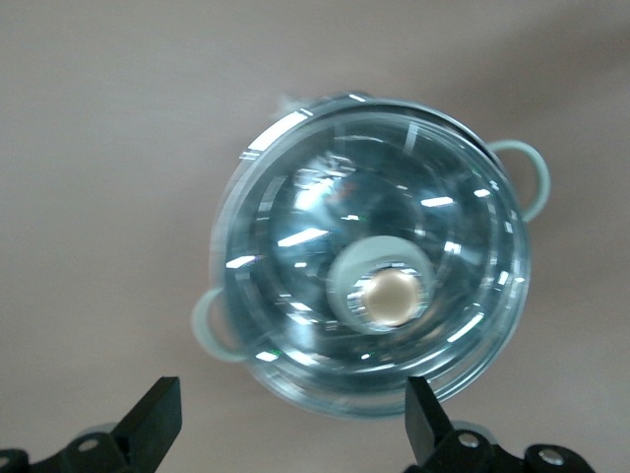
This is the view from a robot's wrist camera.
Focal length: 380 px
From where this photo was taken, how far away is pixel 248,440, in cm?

48.1 centimetres from the camera.

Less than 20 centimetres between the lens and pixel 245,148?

No

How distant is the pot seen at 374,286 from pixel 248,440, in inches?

Somewhere around 13.6 inches.

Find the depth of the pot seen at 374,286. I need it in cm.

Approximately 25.1 centimetres.

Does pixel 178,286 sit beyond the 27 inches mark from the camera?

No

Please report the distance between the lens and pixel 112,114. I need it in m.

Close to 0.388 metres.

